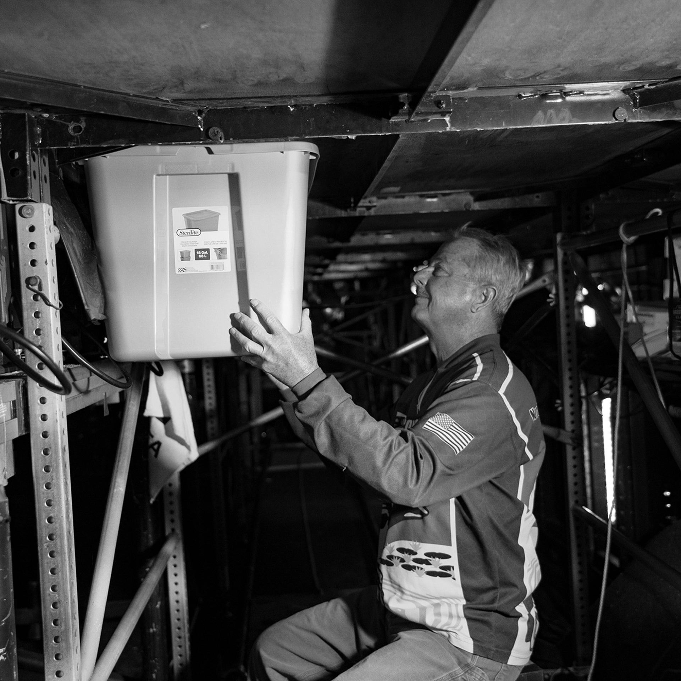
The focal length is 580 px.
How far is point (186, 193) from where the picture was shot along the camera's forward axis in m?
1.29

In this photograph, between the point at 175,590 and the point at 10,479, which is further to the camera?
the point at 10,479

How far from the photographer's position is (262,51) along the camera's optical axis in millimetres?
1035

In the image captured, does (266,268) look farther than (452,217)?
No

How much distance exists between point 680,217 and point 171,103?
1.24 metres

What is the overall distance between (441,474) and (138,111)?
101cm

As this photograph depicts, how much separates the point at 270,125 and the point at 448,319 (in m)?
0.81

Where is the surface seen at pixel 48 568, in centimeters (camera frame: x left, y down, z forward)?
(61, 47, 121)

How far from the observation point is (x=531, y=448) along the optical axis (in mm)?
1565

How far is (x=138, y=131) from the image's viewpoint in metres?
1.21

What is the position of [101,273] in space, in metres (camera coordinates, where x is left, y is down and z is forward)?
(0.55, -0.15, 1.32)

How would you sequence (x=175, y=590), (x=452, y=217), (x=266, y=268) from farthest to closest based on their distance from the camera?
(x=452, y=217) → (x=175, y=590) → (x=266, y=268)

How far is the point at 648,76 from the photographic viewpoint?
1219 mm

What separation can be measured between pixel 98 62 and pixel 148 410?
3.68ft

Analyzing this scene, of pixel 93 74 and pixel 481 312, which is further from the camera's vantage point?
pixel 481 312

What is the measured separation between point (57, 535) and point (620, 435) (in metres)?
2.31

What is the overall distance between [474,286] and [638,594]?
4.17 ft

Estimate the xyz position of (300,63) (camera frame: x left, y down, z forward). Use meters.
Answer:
(0.08, -0.52, 1.08)

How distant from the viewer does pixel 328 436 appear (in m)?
1.29

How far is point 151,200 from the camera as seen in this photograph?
1.28 m

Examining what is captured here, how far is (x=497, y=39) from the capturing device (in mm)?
1015

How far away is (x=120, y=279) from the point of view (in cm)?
130

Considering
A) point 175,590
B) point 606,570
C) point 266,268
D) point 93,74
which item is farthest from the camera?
point 175,590
